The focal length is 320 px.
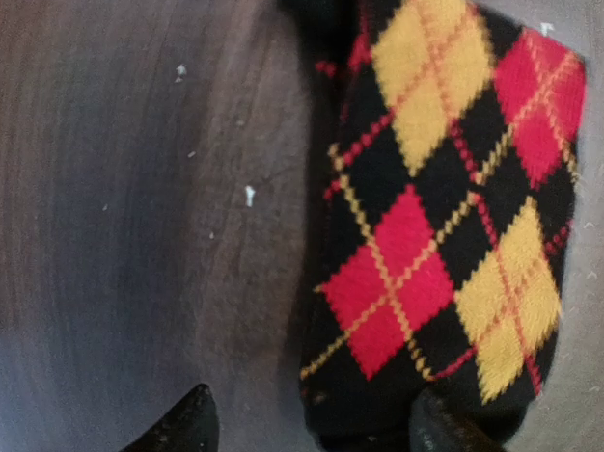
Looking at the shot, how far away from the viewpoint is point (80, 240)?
0.106m

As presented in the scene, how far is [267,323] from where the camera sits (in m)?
0.102

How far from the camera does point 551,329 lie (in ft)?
0.248

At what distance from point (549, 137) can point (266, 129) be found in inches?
3.33

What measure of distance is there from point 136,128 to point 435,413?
12.6cm

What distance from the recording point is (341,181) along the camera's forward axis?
8.2 cm

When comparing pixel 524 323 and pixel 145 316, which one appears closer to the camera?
pixel 524 323

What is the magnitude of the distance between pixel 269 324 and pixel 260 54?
0.085 m

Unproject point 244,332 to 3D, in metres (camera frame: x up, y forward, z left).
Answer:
(-0.036, 0.103, 0.019)

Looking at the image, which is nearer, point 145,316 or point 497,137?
point 497,137

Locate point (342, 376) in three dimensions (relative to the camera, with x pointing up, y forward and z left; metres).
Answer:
(-0.044, 0.088, -0.012)

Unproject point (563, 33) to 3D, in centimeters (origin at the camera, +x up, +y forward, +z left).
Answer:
(6.9, 7.5, -9.1)

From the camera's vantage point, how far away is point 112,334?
0.111 m

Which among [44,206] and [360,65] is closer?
[360,65]

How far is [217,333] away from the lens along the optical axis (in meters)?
0.104

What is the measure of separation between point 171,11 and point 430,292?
122 millimetres

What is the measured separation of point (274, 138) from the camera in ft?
0.305

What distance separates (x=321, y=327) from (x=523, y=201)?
0.220 feet

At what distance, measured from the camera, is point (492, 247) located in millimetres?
76

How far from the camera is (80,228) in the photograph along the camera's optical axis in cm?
10.6
